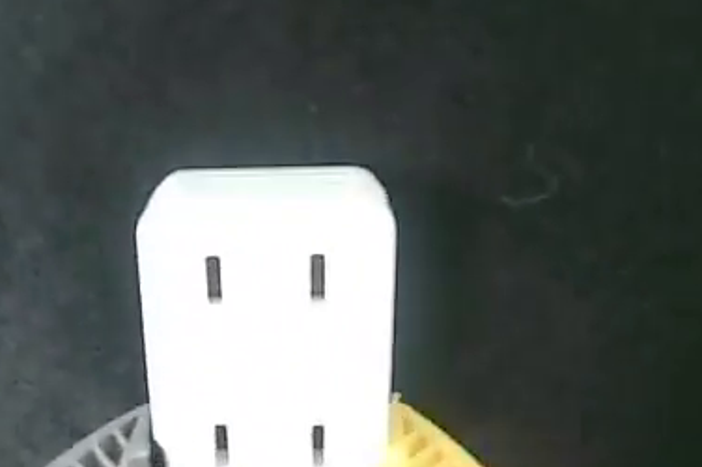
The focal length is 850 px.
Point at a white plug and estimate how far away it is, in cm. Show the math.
Position in the image: (266, 262)
Edges: (147, 374), (392, 368)
Apparent size = sqrt((392 - 147)^2 + (374 - 368)^2) = 245 px
True size: about 2.9 cm
Distance = focal length * true size / apparent size = 850 * 2.9 / 245 = 10.1 cm
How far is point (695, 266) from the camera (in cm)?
11.4
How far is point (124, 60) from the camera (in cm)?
10.9
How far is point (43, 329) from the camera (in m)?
0.122
